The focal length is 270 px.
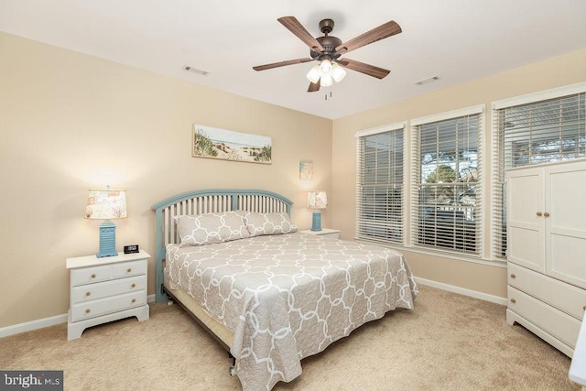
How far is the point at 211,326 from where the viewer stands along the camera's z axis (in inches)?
81.7

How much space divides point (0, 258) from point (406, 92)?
4723 mm

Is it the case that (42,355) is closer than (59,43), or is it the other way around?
(42,355)

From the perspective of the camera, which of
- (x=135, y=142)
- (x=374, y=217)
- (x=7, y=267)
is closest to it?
(x=7, y=267)

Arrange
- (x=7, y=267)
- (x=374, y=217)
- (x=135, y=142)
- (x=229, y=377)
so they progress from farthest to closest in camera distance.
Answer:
(x=374, y=217)
(x=135, y=142)
(x=7, y=267)
(x=229, y=377)

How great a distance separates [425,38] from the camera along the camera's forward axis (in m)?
2.39

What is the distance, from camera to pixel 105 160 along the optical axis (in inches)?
111

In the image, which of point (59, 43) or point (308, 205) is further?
point (308, 205)

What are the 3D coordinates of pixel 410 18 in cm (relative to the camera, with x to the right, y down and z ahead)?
(94, -141, 214)

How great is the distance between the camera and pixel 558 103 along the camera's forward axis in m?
2.72

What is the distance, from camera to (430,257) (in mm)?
3680

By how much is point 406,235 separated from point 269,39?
313 cm

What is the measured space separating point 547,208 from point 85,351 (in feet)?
12.7

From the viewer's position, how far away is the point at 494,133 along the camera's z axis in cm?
312

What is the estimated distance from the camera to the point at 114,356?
6.66 ft

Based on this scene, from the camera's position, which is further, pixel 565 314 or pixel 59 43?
pixel 59 43

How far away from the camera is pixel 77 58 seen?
265 centimetres

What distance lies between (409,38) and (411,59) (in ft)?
1.37

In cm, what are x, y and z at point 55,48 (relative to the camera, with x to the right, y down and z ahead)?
(-226, -139, 255)

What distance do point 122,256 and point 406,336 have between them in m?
2.71

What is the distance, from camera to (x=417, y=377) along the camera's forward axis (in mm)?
1816

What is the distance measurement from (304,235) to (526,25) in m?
2.94

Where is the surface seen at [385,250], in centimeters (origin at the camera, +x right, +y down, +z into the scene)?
(94, 56, 275)
